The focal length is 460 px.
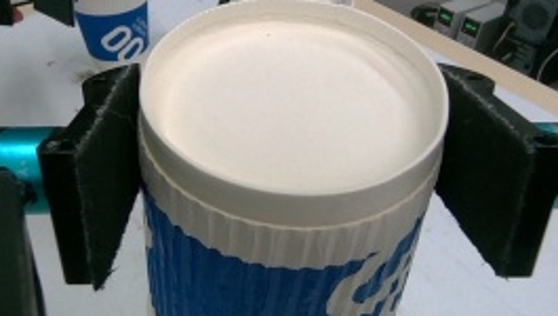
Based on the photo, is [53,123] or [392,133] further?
[53,123]

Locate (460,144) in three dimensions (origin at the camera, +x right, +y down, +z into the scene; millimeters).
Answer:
(36, -3, 95)

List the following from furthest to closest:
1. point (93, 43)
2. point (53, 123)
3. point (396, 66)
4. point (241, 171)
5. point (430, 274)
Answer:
point (93, 43), point (53, 123), point (430, 274), point (396, 66), point (241, 171)

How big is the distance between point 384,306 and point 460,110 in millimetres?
43

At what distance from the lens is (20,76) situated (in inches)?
17.09

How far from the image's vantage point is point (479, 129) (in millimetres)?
89

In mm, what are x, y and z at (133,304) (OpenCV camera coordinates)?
(-86, 86, 270)

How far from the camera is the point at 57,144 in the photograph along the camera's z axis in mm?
71

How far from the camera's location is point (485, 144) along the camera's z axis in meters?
0.09

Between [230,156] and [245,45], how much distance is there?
3.3 centimetres

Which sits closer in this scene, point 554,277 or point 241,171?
point 241,171

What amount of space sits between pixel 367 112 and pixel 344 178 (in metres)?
0.02

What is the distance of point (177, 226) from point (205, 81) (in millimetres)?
30

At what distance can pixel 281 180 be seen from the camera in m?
0.08

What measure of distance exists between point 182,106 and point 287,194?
29mm

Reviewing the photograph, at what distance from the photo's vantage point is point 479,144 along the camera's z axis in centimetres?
8.9

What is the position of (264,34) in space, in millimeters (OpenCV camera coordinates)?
(-4, -29, 105)

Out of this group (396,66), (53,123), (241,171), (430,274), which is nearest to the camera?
(241,171)

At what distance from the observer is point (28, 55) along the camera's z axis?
1.517 ft

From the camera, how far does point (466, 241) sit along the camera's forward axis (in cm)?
31.8

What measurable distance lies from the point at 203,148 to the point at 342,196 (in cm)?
2.6

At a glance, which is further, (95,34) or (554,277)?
(95,34)

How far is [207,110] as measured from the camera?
0.09 m
